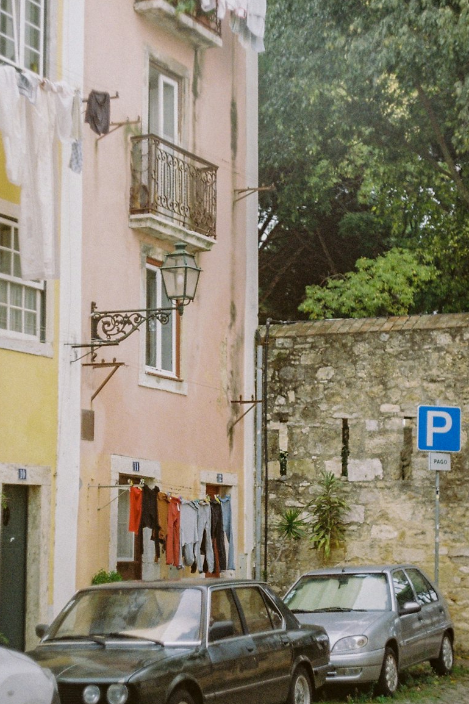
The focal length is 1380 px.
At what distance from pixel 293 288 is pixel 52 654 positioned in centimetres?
2551

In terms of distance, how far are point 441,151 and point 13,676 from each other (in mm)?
23850

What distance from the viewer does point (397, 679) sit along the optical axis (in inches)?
623

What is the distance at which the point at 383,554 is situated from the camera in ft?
72.0

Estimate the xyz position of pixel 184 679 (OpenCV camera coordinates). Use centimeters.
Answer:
(-40, 259, 1082)

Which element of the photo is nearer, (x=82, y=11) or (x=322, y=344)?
(x=82, y=11)

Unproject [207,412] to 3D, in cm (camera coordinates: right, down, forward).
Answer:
(-43, 94, 2151)

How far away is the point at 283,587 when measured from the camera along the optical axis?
22.5m

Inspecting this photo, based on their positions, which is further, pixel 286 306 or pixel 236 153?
pixel 286 306

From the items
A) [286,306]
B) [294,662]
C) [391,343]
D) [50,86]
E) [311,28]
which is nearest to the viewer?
[294,662]

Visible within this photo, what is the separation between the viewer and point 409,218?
31.9m

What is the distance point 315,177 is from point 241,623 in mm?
19932

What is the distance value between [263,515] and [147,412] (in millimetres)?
4017

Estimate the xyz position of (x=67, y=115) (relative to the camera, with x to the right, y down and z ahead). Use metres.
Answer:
(-2.02, -2.85, 16.67)

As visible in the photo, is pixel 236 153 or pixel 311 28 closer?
pixel 236 153

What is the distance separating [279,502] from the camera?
22.9m

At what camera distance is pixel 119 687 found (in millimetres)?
10299

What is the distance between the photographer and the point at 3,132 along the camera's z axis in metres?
15.7

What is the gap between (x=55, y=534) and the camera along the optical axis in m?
17.3

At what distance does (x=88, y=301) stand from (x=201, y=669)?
8.13 metres

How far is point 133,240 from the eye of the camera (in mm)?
19631

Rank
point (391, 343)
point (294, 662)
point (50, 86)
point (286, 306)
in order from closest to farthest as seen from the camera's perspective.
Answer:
point (294, 662), point (50, 86), point (391, 343), point (286, 306)

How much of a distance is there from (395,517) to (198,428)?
3.54 meters
